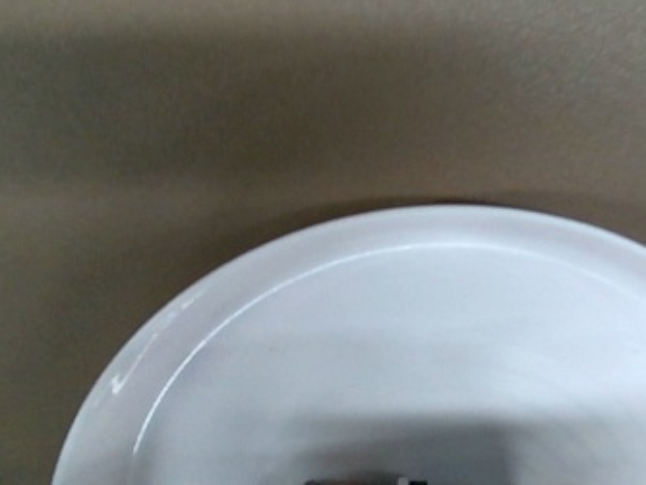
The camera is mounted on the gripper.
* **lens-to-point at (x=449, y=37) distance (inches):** 6
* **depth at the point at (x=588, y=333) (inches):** 6
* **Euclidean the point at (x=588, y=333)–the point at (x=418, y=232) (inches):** 2
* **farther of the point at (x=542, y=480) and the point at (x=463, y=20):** point at (x=542, y=480)
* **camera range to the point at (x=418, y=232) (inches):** 6
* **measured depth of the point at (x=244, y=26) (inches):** 6
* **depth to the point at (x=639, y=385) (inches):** 7
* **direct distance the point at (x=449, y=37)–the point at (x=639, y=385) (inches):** 4
